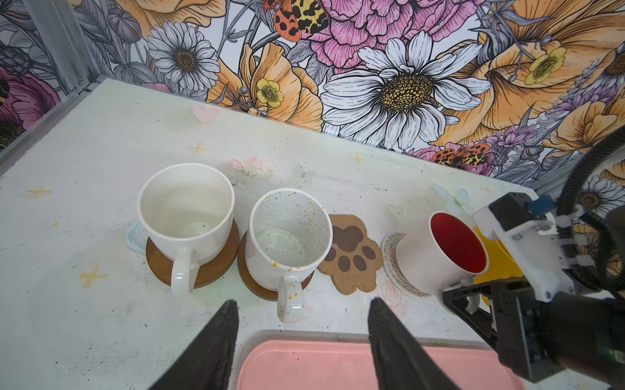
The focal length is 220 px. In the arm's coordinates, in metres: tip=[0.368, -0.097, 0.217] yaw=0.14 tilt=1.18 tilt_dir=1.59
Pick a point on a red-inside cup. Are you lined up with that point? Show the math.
Red-inside cup: pixel (456, 239)
Where the gripper would land if it went straight down: (252, 358)
Gap right in the picture ≈ 0.274 m
Gap up in the picture ≈ 0.130 m
Picture right, in the arm's axes = (cos(yaw), sin(yaw)) = (cos(0.14), sin(0.14)) = (0.990, 0.140)
Picture up, in the arm's axes = (-sin(yaw), cos(yaw)) = (-0.140, 0.990)
Move = gap right × picture right + gap up × picture up = 0.274 × (0.990, 0.140) + 0.130 × (-0.140, 0.990) = (0.253, 0.167) m
Goal = tip + move = (0.368, -0.097) + (0.253, 0.167) = (0.621, 0.070) m
Distance to move = √(0.253² + 0.167²) = 0.303 m
Lined up (within 0.02 m)? 0.303 ≥ 0.02, so no
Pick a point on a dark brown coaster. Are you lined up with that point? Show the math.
Dark brown coaster: pixel (211, 271)
Where the gripper would land if it went straight down: (252, 358)
Gap right in the picture ≈ -0.061 m
Gap up in the picture ≈ 0.080 m
Picture right, in the arm's axes = (cos(yaw), sin(yaw)) = (cos(0.14), sin(0.14)) = (0.990, 0.140)
Picture up, in the arm's axes = (-sin(yaw), cos(yaw)) = (-0.140, 0.990)
Move = gap right × picture right + gap up × picture up = -0.061 × (0.990, 0.140) + 0.080 × (-0.140, 0.990) = (-0.072, 0.071) m
Goal = tip + move = (0.368, -0.097) + (-0.072, 0.071) = (0.296, -0.026) m
Distance to move = √((-0.072)² + 0.071²) = 0.101 m
Lined up (within 0.02 m)? 0.101 ≥ 0.02, so no
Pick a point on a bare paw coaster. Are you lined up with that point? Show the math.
Bare paw coaster: pixel (352, 262)
Where the gripper would land if it went straight down: (252, 358)
Gap right in the picture ≈ 0.136 m
Gap up in the picture ≈ 0.113 m
Picture right, in the arm's axes = (cos(yaw), sin(yaw)) = (cos(0.14), sin(0.14)) = (0.990, 0.140)
Picture up, in the arm's axes = (-sin(yaw), cos(yaw)) = (-0.140, 0.990)
Move = gap right × picture right + gap up × picture up = 0.136 × (0.990, 0.140) + 0.113 × (-0.140, 0.990) = (0.119, 0.131) m
Goal = tip + move = (0.368, -0.097) + (0.119, 0.131) = (0.487, 0.034) m
Distance to move = √(0.119² + 0.131²) = 0.177 m
Lined up (within 0.02 m)? 0.177 ≥ 0.02, so no
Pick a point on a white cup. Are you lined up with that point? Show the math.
White cup: pixel (185, 203)
Where the gripper would land if it went straight down: (252, 358)
Gap right in the picture ≈ -0.101 m
Gap up in the picture ≈ 0.131 m
Picture right, in the arm's axes = (cos(yaw), sin(yaw)) = (cos(0.14), sin(0.14)) = (0.990, 0.140)
Picture up, in the arm's axes = (-sin(yaw), cos(yaw)) = (-0.140, 0.990)
Move = gap right × picture right + gap up × picture up = -0.101 × (0.990, 0.140) + 0.131 × (-0.140, 0.990) = (-0.118, 0.116) m
Goal = tip + move = (0.368, -0.097) + (-0.118, 0.116) = (0.250, 0.019) m
Distance to move = √((-0.118)² + 0.116²) = 0.165 m
Lined up (within 0.02 m)? 0.165 ≥ 0.02, so no
